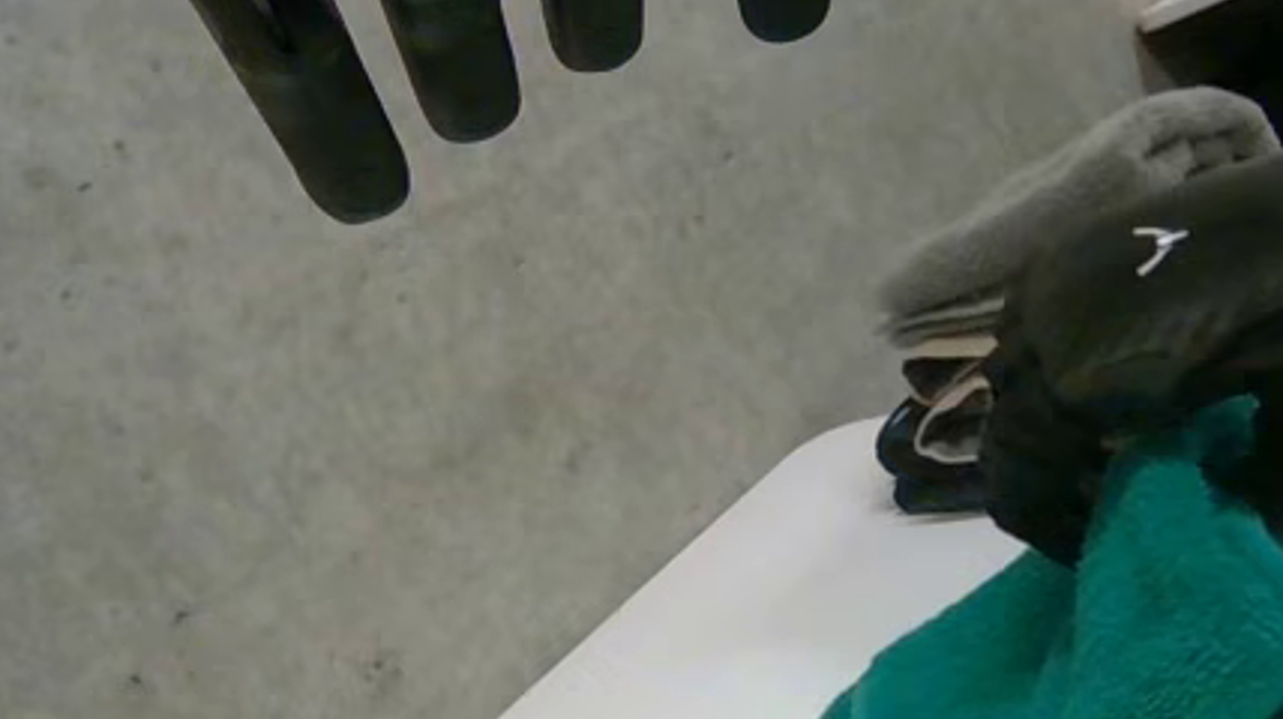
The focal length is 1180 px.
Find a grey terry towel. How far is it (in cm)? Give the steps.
Location: (1167, 139)
Opposite edges: (883, 287), (1250, 103)
Apparent size = √((1250 − 883)² + (287 − 103)²) = 411 px
Real size ≈ 22.1 cm
Distance = focal length × real size / apparent size = 1180 × 22.1 / 411 = 63.5 cm
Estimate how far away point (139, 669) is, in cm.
61.8
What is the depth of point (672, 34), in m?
0.98
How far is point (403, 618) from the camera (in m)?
0.73
